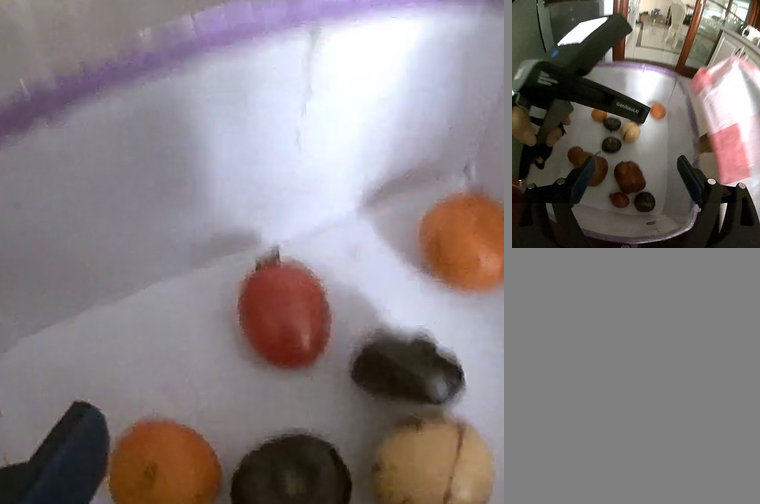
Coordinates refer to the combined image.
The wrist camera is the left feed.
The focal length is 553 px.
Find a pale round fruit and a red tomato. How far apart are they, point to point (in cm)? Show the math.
Pale round fruit: at (430, 473), depth ≈ 16.3 cm
Red tomato: at (284, 313), depth ≈ 19.3 cm
Difference across the image ≈ 6.8 cm
Depth difference = 19.3 − 16.3 = 3.0 cm
Total distance = √(difference across the image² + depth difference²) = √(6.8² + 3.0²) = 7.4 cm
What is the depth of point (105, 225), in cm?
17.3
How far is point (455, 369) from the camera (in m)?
0.195
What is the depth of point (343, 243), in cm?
23.6
